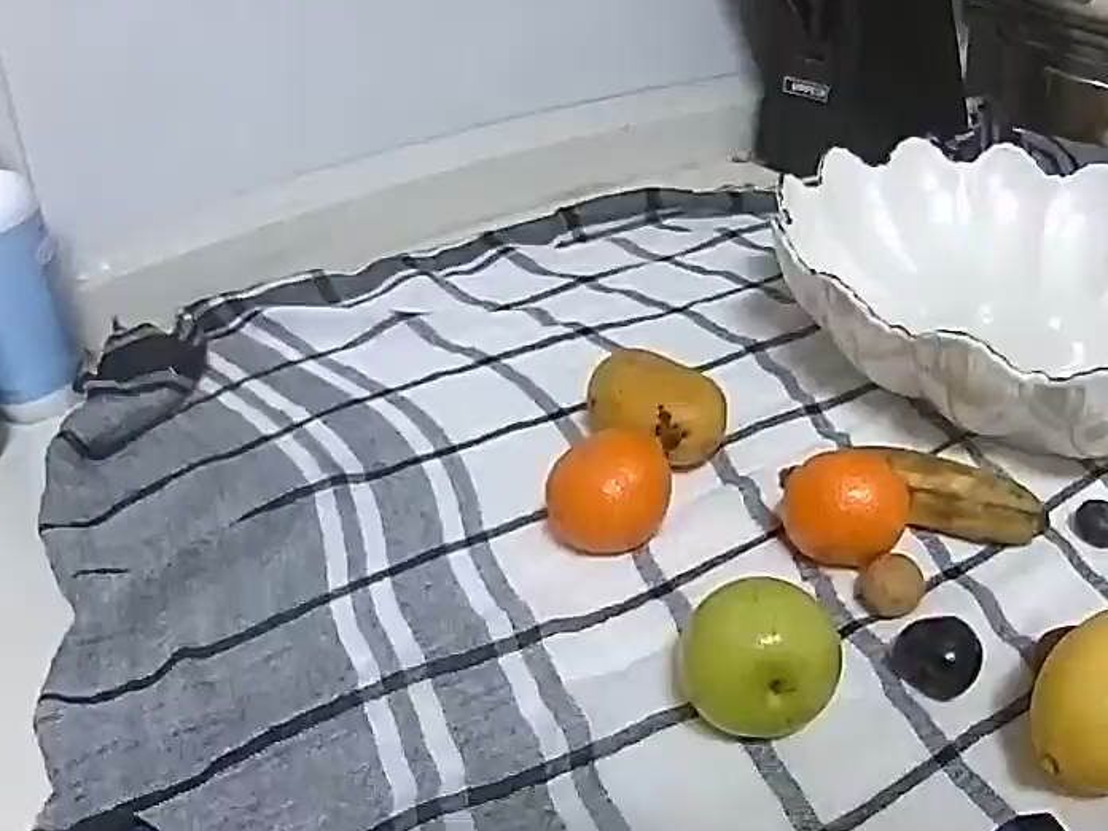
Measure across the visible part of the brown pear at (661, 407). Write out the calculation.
True span ≈ 6.3 cm
Endpoints: (590, 375), (725, 436)
Apparent span = √((725 - 590)² + (436 - 375)²) = 148 px
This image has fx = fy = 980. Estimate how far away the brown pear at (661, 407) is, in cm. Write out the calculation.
Depth = focal length × true span / apparent span = 980 × 6.3 / 148 = 41.7 cm
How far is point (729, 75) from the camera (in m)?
0.69
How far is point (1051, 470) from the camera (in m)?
0.39
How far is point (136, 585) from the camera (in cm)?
34.5
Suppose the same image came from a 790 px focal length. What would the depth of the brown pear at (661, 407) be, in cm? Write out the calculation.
Depth = focal length × true span / apparent span = 790 × 6.3 / 148 = 33.6 cm
